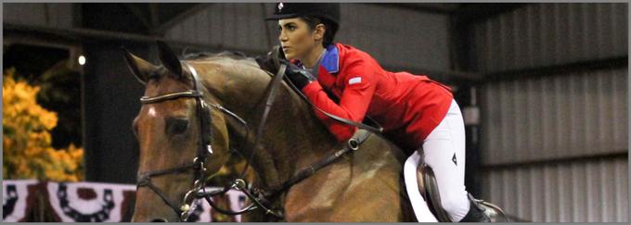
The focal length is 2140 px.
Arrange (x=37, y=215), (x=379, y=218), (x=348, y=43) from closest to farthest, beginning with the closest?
1. (x=379, y=218)
2. (x=37, y=215)
3. (x=348, y=43)

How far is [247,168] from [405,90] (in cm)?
67

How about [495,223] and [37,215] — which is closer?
[495,223]

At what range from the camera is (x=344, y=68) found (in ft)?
24.8

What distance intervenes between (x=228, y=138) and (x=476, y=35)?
24.2 meters

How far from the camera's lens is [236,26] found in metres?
26.3

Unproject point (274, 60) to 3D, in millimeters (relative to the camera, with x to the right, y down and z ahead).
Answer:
(-148, -186, 7660)

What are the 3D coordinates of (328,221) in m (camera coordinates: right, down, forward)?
(0.05, 0.37, 7.27)

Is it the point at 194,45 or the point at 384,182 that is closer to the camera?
the point at 384,182

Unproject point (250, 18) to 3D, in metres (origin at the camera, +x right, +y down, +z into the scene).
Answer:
(-0.81, -1.18, 26.53)

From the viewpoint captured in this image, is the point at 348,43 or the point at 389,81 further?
the point at 348,43

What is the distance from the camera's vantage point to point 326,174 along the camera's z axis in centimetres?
752

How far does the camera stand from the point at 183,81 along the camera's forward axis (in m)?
7.21

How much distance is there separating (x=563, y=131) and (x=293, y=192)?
2213cm

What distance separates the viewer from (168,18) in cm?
2394

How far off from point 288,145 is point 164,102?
73cm

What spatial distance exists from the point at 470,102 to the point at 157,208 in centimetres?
2395

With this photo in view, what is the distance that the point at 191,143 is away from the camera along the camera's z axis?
7.08 meters

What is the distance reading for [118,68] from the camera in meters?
23.5

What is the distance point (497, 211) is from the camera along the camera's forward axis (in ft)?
28.2

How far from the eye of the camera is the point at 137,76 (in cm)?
736

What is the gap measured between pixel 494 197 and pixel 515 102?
5.10ft

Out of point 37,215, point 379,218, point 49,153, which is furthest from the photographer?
point 49,153
